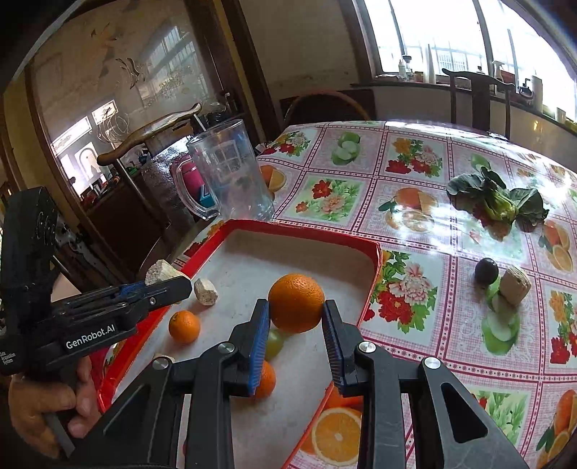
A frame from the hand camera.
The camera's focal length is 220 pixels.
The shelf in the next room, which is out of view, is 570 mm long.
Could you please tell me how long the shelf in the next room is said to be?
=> 570 mm
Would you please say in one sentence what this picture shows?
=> It shows a black gripper holding a round orange item over a red-rimmed tray on a table with a patterned tablecloth.
Estimate how far from the lens the table near x=415, y=144 is.
=> Looking through the camera, the table near x=415, y=144 is about 31.4 cm away.
As seen in the photo, which lies farther from the camera: point x=185, y=321 or point x=313, y=320?
=> Of point x=185, y=321 and point x=313, y=320, the one with the larger depth is point x=185, y=321.
What's the length of the vector from point x=257, y=261 to the table near x=415, y=144?
=> The table near x=415, y=144 lies at a distance from point x=257, y=261 of about 32.5 cm.
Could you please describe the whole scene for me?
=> A black gripper is holding a round orange item above a pale tray with a red rim, which has a few small round items and beige chunks in it. The tray sits on a table covered with a colourful fruit-and-flower patterned cloth, along with a clear glass pitcher, a leafy green vegetable, a small dark round item and a beige chunk. Chairs and bright windows can be seen in the background.
What's the range from the camera to point x=327, y=175?
=> From where the picture was taken, point x=327, y=175 is about 35.2 cm away.
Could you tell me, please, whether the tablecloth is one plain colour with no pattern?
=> No, it is patterned.
